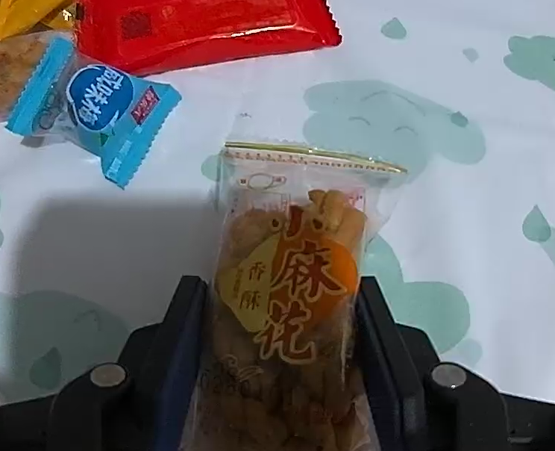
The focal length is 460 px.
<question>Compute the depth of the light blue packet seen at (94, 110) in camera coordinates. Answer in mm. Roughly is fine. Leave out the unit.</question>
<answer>143</answer>
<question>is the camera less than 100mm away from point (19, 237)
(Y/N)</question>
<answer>N</answer>
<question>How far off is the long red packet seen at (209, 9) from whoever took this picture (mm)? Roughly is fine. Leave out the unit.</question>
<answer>173</answer>
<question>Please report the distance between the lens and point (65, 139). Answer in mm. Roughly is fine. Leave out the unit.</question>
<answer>164</answer>
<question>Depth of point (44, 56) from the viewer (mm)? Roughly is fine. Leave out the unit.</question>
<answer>152</answer>
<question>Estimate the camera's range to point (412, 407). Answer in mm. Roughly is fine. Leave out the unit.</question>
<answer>75</answer>
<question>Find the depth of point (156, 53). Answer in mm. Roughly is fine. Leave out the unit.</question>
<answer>168</answer>
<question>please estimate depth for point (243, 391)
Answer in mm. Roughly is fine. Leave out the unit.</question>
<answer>102</answer>
